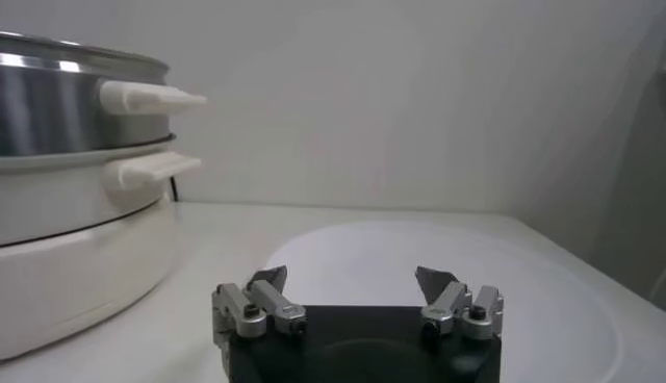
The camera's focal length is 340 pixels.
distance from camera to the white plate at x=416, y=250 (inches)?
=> The depth is 17.2 inches.
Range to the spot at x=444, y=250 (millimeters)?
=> Approximately 432 millimeters.
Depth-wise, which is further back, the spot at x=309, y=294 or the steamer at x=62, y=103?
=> It would be the spot at x=309, y=294.
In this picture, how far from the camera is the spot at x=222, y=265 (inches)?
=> Roughly 15.9 inches.
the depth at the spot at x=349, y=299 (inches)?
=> Looks like 13.5 inches.
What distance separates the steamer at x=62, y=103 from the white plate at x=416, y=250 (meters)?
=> It's about 0.380 meters.
